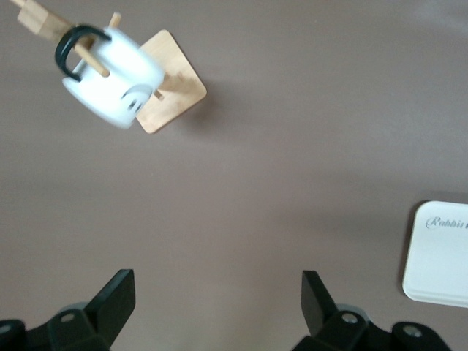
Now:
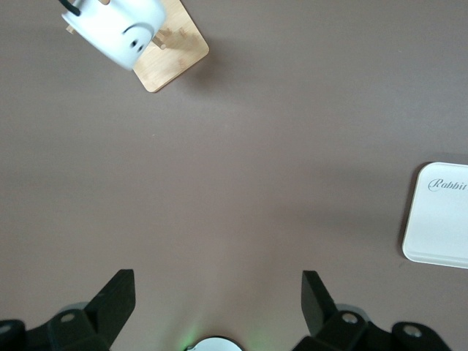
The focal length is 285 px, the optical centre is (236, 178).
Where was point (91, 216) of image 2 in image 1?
[89, 253]
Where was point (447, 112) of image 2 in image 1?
[441, 151]
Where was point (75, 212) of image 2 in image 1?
[73, 250]
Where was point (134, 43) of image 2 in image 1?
[132, 104]
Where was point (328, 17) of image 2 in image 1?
[322, 61]
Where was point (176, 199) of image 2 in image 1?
[174, 238]
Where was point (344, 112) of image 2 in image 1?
[340, 151]
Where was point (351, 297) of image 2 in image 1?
hidden
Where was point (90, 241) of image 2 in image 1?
[87, 279]
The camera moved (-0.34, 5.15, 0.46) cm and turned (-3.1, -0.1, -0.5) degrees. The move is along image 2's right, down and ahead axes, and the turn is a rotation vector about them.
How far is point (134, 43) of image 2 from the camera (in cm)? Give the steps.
In image 1: (132, 104)
Lens distortion: small
With the camera's turn undone = (132, 104) rotated by (3.1, 0.1, 0.5) degrees = (132, 86)
Shift in y = 86 - 43 = 43 px
Pixels from centre = 86 - 178 = -92 px
Depth = (focal length * move down - pixels from centre * move ahead) / shift = (285 * 5.15 - (-92) * 0.46) / 43 = (1467.75 - (-42.32)) / 43 = 1510.07 / 43 = 35.1 cm
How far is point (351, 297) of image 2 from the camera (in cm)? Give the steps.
In image 1: hidden, so can't triangulate
Depth by eye ~ 65.7 cm
